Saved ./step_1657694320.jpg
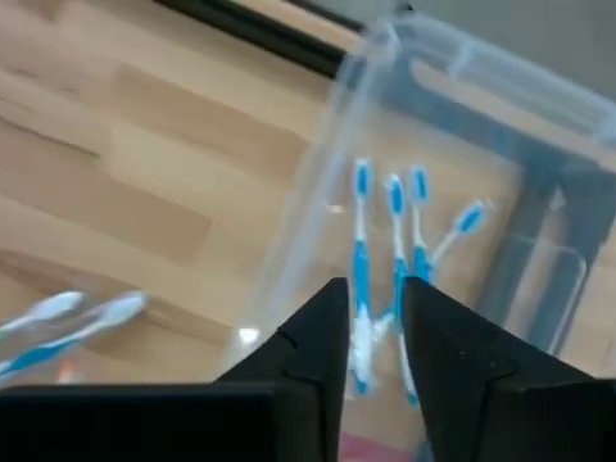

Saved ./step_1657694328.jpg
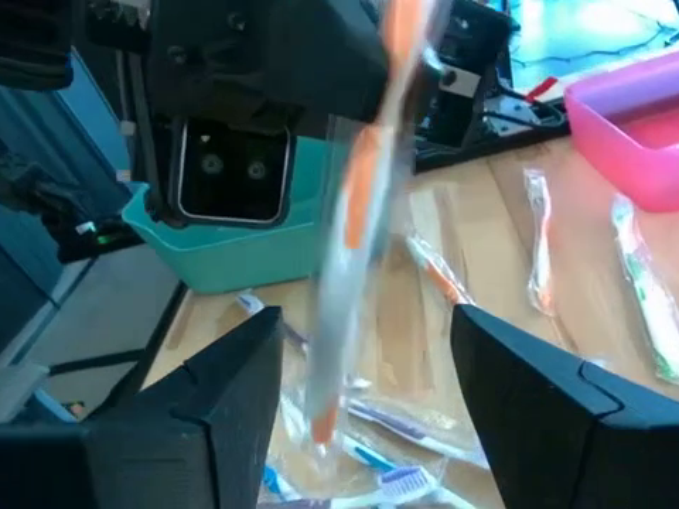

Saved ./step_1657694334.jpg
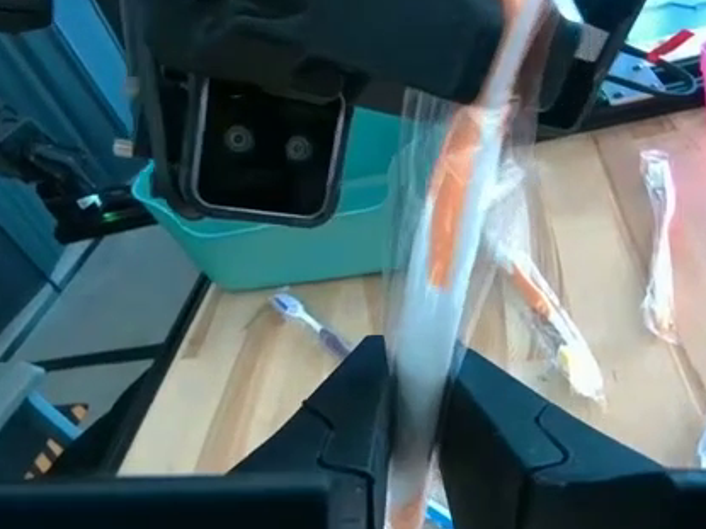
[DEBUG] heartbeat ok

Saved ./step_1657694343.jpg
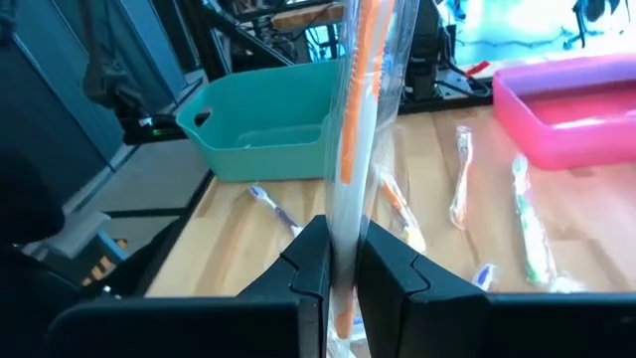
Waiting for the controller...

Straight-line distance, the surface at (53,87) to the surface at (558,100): 2640 mm.
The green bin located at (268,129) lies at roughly 621 mm from the camera.
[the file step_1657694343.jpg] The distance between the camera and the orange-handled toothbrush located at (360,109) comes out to 80 mm.
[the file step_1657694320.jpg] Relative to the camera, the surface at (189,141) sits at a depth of 338 mm.
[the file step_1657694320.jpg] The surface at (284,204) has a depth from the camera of 339 mm.
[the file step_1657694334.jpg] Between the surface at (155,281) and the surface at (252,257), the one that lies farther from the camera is the surface at (155,281).
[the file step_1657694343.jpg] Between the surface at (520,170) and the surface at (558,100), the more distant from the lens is the surface at (558,100).
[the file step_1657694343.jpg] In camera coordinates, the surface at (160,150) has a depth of 2595 mm.
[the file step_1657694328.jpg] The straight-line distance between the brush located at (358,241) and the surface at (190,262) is 411 mm.
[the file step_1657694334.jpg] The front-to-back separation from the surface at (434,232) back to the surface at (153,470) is 298 mm.
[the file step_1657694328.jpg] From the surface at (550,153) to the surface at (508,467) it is 523 mm.
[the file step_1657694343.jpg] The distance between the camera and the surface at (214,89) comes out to 565 mm.
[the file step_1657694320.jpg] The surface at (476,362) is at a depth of 63 mm.
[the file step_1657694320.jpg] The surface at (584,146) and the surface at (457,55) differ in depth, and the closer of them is the surface at (457,55).
